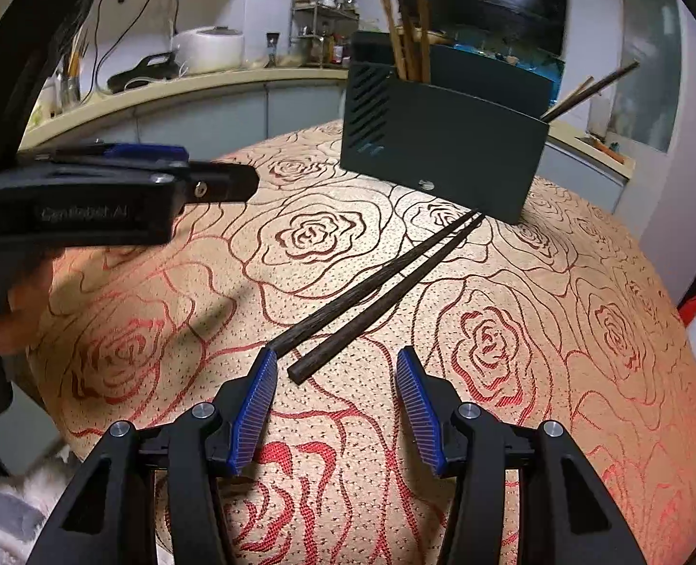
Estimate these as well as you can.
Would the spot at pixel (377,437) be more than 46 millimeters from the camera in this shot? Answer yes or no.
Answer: yes
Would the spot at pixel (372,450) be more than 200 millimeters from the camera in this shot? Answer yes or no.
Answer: no
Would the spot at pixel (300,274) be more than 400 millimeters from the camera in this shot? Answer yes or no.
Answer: no
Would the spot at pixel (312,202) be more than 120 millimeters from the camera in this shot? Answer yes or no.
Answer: yes
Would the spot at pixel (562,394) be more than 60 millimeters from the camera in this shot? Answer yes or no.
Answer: yes
